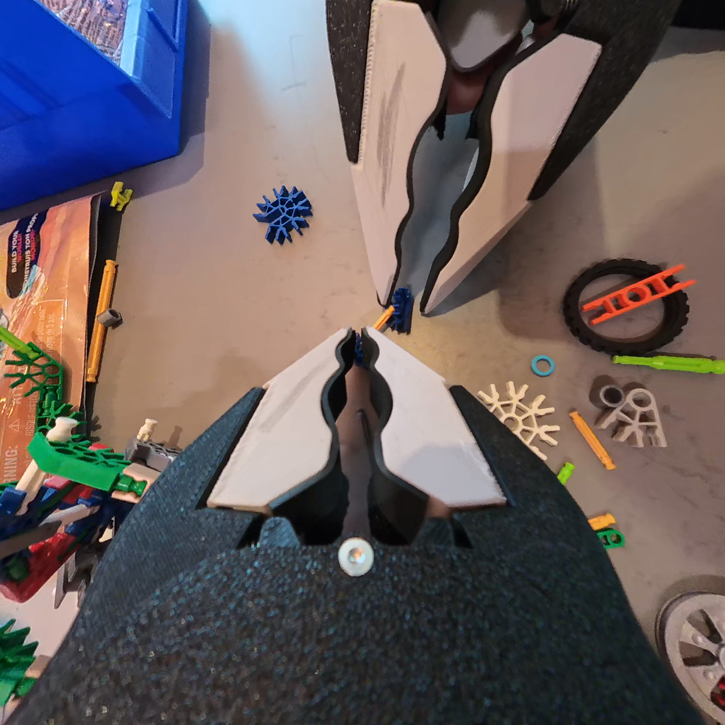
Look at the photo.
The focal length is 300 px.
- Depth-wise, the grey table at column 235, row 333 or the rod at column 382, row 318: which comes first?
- the rod
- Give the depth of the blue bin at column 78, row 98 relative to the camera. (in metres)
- 0.180 metres
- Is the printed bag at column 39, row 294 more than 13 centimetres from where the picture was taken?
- yes
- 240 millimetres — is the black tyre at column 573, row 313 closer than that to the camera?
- yes
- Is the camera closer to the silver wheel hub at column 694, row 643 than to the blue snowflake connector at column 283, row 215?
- yes
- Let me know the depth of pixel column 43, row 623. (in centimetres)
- 16.8 centimetres
